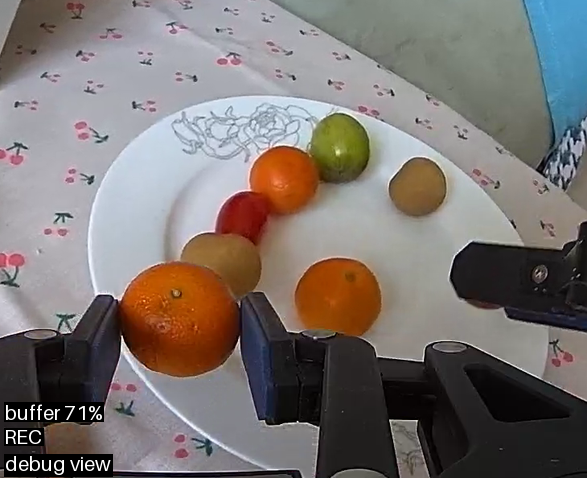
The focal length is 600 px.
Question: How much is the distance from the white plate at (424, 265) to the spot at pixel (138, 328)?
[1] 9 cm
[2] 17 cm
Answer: [2] 17 cm

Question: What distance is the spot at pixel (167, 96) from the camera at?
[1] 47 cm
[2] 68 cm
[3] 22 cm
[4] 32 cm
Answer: [4] 32 cm

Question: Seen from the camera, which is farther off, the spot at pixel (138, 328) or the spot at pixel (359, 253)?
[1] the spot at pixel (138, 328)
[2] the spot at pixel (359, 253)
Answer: [2] the spot at pixel (359, 253)

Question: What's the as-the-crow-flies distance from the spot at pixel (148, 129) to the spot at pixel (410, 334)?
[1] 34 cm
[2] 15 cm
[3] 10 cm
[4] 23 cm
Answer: [2] 15 cm

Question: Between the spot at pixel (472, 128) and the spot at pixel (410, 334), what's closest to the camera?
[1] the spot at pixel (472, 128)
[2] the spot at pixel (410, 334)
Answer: [2] the spot at pixel (410, 334)

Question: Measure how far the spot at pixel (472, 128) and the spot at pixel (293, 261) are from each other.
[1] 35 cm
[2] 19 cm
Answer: [2] 19 cm

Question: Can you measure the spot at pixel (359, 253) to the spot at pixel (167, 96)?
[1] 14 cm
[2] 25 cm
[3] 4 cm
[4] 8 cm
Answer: [1] 14 cm

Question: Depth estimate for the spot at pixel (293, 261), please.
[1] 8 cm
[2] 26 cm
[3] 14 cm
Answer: [2] 26 cm

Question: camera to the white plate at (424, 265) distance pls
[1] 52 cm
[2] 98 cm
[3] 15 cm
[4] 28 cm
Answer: [4] 28 cm

